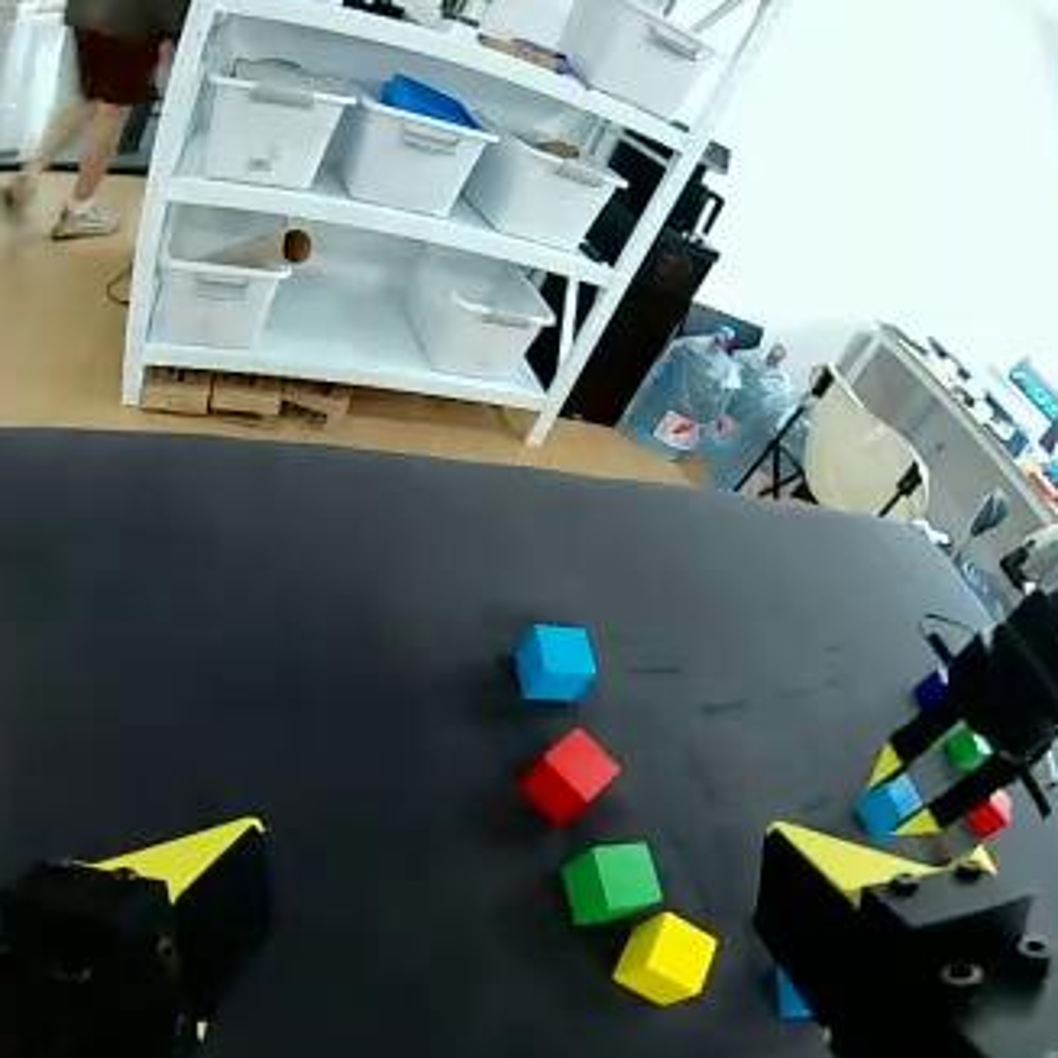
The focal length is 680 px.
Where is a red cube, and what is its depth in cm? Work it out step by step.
Location: (571, 771)
Edges: (539, 808), (598, 748)
Span in pixels = √((598 − 539)² + (808 − 748)²) = 84 px
Actual span ≈ 4.0 cm
Distance = focal length × actual span ÷ span in pixels = 680 × 4.0 ÷ 84 = 32.4 cm
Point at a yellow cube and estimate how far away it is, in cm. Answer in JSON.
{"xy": [664, 959], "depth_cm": 25.3}
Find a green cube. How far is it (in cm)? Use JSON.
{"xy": [606, 878], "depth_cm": 27.2}
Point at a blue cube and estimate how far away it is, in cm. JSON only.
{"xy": [558, 658], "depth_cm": 35.0}
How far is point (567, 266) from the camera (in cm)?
150.6
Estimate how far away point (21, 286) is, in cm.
148.3
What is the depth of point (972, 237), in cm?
211.4
